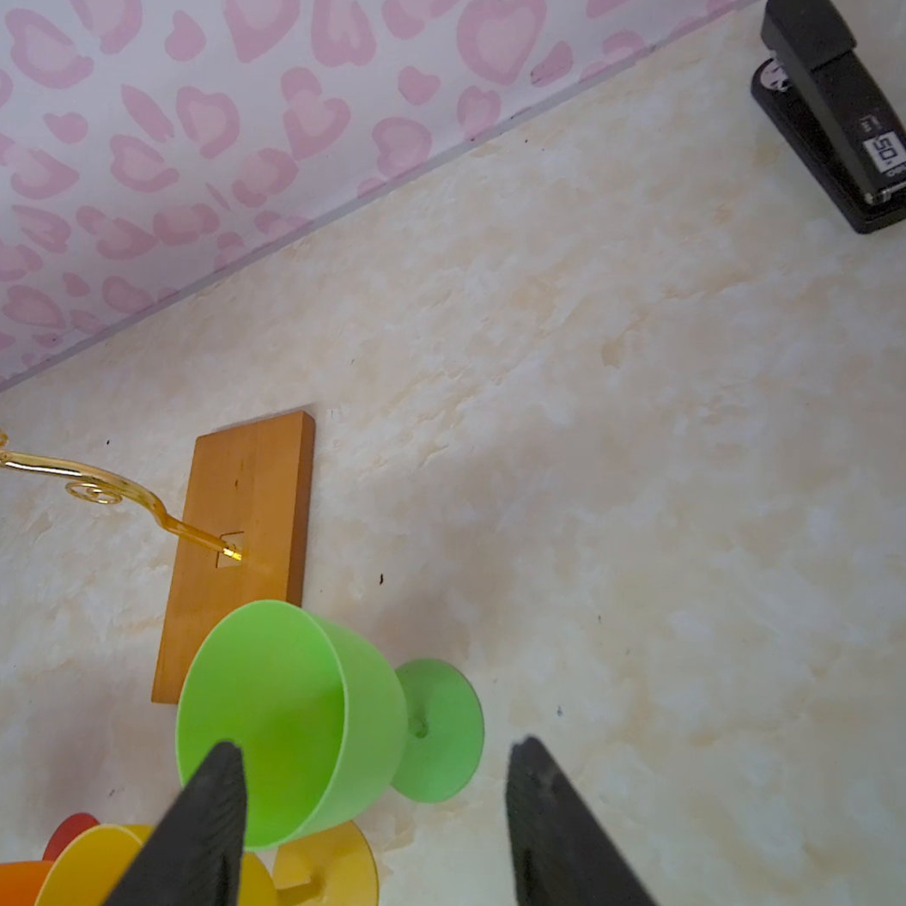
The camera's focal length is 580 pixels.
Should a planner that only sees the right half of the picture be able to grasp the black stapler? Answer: yes
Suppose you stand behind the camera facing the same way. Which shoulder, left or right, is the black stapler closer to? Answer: right
